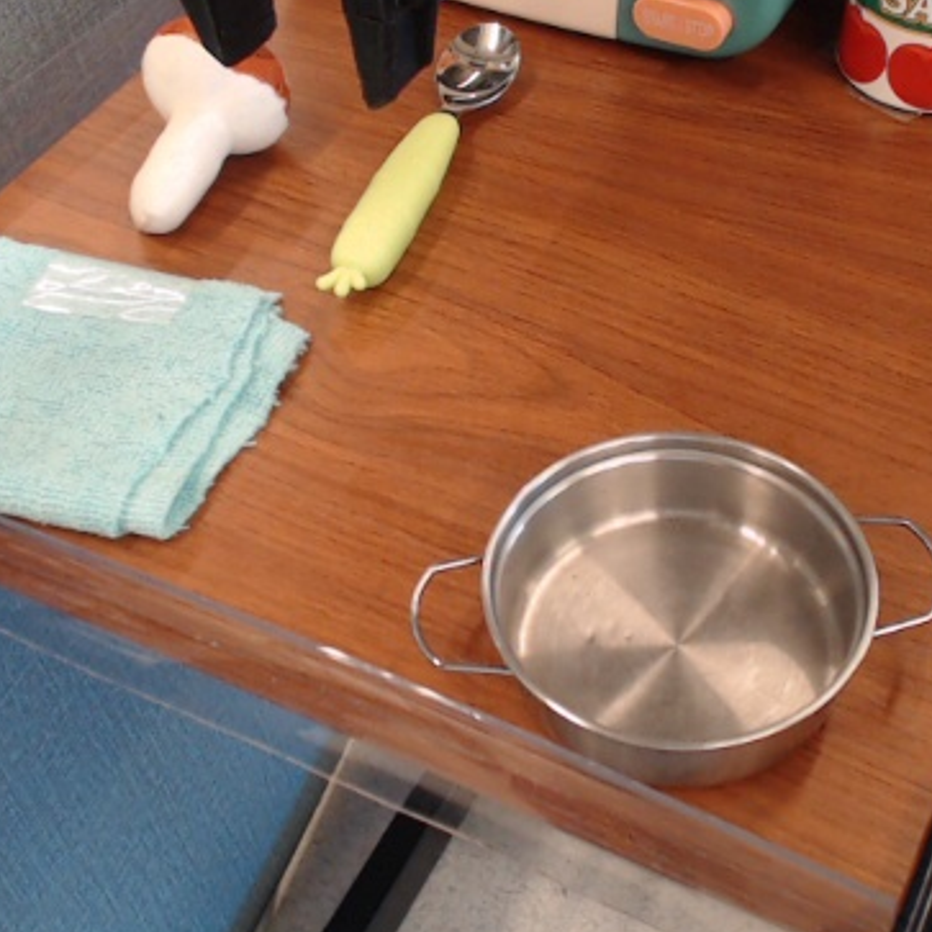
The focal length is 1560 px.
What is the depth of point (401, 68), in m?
0.438
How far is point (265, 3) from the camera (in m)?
0.478
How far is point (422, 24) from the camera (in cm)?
45.0
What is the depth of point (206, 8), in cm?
45.5
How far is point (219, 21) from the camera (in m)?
0.461
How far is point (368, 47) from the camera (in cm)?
43.3
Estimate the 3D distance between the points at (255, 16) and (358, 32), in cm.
6.1
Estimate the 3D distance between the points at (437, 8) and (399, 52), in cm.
2.1
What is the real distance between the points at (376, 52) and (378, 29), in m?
0.009
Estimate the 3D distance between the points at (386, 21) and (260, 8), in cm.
7.3
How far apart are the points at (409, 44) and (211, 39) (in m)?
0.063
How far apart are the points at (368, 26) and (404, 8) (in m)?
0.011
